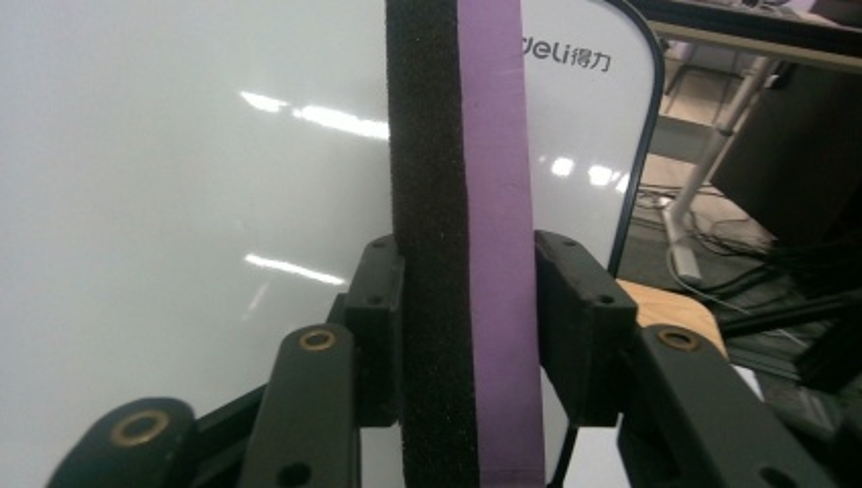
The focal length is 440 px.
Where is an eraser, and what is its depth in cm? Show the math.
Position in the image: (462, 204)
Opposite edges: (400, 246), (534, 241)
Size in the image = √((534 − 400)² + (246 − 241)²) = 134 px
Actual size ≈ 2.8 cm
Distance from the camera = focal length × actual size / size in the image = 440 × 2.8 / 134 = 9.2 cm
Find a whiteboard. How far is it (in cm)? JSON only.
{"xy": [183, 184], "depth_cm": 15.1}
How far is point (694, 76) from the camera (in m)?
2.382
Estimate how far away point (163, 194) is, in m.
0.152
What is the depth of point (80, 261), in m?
0.152
